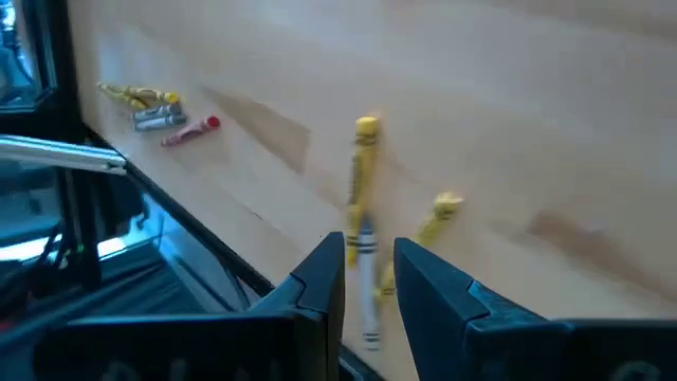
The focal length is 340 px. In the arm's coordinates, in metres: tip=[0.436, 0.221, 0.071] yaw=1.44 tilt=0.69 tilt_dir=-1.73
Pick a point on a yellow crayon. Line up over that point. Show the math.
Yellow crayon: pixel (367, 125)
Where the gripper would land: (464, 190)
Error right in the picture ~ -0.052 m
Error up in the picture ~ 0.026 m
Picture right, in the arm's axes = (cos(yaw), sin(yaw)) = (cos(1.44), sin(1.44)) = (0.130, 0.991)
Picture up, in the arm's axes = (-sin(yaw), cos(yaw)) = (-0.991, 0.130)
Move = error right * picture right + error up * picture up = -0.052 * (0.130, 0.991) + 0.026 * (-0.991, 0.130) = (-0.033, -0.048) m
Target = tip + move = (0.436, 0.221) + (-0.033, -0.048) = (0.403, 0.173) m
Distance to move = sqrt((-0.033)**2 + (-0.048)**2) = 0.058 m
Lined up before moving (within 0.02 m)? 0.058 >= 0.02, so no
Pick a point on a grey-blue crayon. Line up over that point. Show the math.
Grey-blue crayon: pixel (172, 121)
Where the gripper would land: (464, 190)
Error right in the picture ~ -0.246 m
Error up in the picture ~ 0.012 m
Picture right, in the arm's axes = (cos(yaw), sin(yaw)) = (cos(1.44), sin(1.44)) = (0.130, 0.991)
Picture up, in the arm's axes = (-sin(yaw), cos(yaw)) = (-0.991, 0.130)
Move = error right * picture right + error up * picture up = -0.246 * (0.130, 0.991) + 0.012 * (-0.991, 0.130) = (-0.044, -0.242) m
Target = tip + move = (0.436, 0.221) + (-0.044, -0.242) = (0.392, -0.021) m
Distance to move = sqrt((-0.044)**2 + (-0.242)**2) = 0.246 m
Lined up before moving (within 0.02 m)? 0.246 >= 0.02, so no
